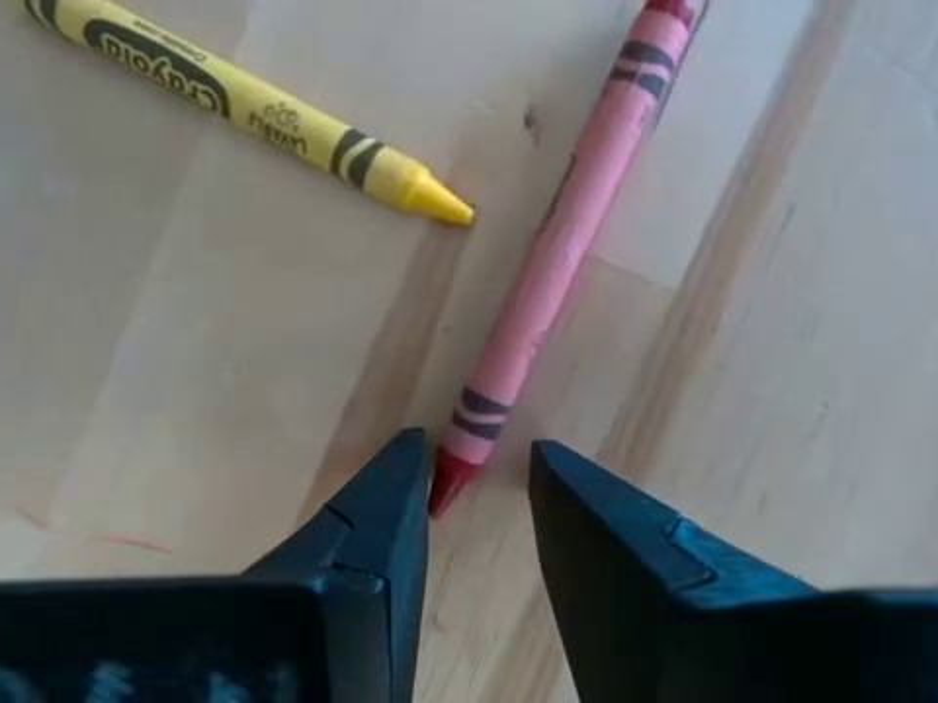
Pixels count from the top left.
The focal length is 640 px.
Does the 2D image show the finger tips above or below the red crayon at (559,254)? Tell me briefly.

In the 2D image, the finger tips are below the red crayon at (559,254).

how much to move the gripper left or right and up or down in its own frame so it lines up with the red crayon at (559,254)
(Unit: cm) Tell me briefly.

Move the gripper 1.1 centimetres right and 3.3 centimetres up.

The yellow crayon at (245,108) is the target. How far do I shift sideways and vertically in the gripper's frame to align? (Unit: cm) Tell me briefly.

Move 4.3 centimetres left and 5.7 centimetres up.

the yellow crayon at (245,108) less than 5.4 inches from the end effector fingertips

yes

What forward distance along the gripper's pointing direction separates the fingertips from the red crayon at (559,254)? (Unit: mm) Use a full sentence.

Along the tool axis, the red crayon at (559,254) sits beyond the tool tip by 10 millimetres.

